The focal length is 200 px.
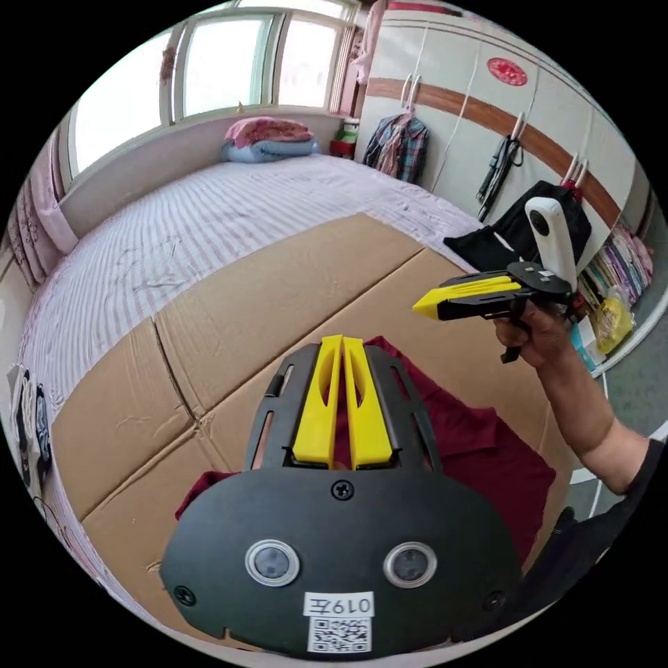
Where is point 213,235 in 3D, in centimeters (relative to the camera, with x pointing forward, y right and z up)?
(74.3, -58.9, 48.9)

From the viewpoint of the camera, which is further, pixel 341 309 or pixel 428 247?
pixel 428 247

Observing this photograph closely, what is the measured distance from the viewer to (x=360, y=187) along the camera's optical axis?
4.038 ft

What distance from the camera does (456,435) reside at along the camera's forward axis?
0.369 meters

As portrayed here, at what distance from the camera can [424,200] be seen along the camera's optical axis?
1272 millimetres

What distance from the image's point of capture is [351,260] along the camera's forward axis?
66.1cm

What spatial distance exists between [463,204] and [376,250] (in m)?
2.471

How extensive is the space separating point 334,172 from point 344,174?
10.5cm

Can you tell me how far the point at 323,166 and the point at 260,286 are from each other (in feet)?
5.965

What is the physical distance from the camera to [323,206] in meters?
0.958

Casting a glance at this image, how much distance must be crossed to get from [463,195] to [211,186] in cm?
289.4

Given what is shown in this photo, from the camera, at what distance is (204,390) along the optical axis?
382 mm

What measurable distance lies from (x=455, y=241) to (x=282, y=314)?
0.994 m

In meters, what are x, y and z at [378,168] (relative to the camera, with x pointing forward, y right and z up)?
(2.096, 0.564, 2.375)

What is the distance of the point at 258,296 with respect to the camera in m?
0.529

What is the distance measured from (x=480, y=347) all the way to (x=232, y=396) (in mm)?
716

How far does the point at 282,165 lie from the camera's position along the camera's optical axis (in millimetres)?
1429

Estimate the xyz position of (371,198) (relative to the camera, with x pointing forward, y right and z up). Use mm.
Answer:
(1112, 224, 941)

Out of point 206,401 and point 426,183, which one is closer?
point 206,401

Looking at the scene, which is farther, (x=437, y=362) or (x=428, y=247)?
(x=428, y=247)

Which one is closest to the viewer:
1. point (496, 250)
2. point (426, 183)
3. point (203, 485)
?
point (203, 485)

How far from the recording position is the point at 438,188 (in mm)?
2065

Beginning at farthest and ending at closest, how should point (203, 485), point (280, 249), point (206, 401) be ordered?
1. point (280, 249)
2. point (206, 401)
3. point (203, 485)
